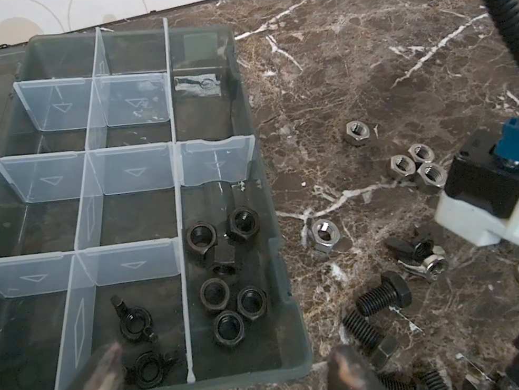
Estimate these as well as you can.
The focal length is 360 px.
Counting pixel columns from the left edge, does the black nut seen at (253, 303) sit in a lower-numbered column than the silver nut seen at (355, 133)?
Yes

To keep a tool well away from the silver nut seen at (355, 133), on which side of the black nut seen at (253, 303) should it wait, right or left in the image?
Left

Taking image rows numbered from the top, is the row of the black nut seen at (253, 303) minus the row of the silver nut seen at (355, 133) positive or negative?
Positive

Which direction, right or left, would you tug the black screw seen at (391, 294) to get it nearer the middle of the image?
Left

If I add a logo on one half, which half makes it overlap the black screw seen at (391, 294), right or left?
Right

